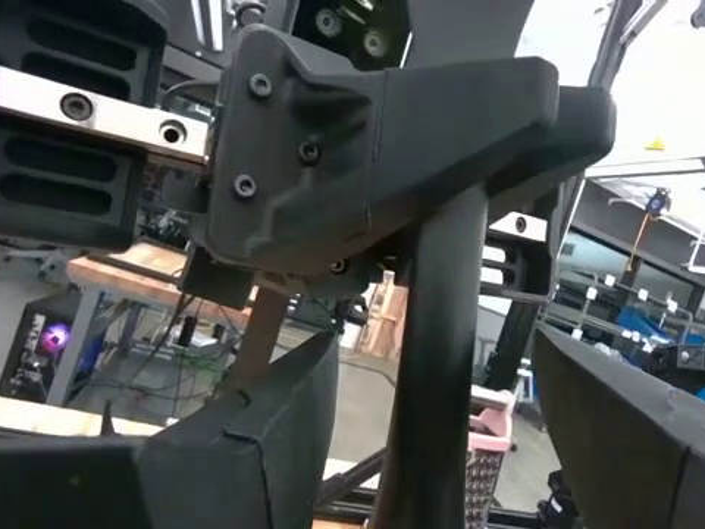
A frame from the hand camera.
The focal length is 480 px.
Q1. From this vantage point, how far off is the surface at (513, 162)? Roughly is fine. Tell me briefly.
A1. About 8 centimetres from the camera.

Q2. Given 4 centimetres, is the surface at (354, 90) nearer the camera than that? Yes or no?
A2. no

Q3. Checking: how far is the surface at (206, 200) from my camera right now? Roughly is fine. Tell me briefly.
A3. Depth: 13 centimetres.

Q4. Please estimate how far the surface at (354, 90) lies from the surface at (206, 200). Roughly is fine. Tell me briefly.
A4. Straight line: 5 centimetres.

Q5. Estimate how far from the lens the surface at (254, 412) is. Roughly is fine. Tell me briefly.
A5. Around 7 centimetres.

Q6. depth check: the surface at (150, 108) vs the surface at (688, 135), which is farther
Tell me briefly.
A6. The farther one is the surface at (688, 135).

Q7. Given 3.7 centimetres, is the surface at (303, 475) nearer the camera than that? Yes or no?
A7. no

